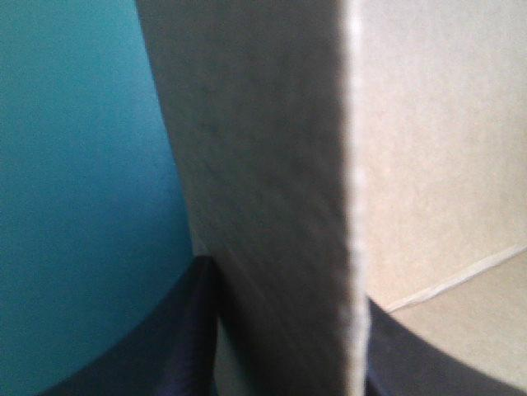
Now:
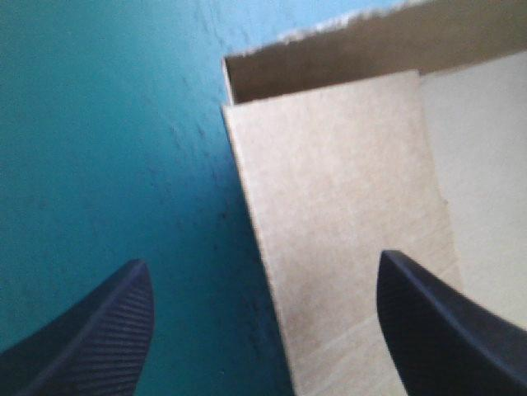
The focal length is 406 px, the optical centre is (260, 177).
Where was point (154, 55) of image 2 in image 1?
out of view
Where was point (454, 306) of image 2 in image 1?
on the gripper
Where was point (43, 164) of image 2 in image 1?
out of view
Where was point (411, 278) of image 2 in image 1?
on the gripper
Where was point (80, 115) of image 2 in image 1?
out of view
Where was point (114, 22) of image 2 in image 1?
out of view
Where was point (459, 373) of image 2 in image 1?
on the gripper
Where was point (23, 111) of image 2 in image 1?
out of view
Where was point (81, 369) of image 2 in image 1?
on the gripper
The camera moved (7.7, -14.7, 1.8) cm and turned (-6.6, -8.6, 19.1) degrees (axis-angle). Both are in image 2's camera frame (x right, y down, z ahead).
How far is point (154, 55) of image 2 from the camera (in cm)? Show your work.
Same point in image 1: out of view, so can't triangulate
Depth by eye ~ 23.9 cm
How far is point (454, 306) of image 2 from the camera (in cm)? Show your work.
Same point in image 1: it moves with the camera, so can't triangulate
Depth by eye ~ 8.5 cm
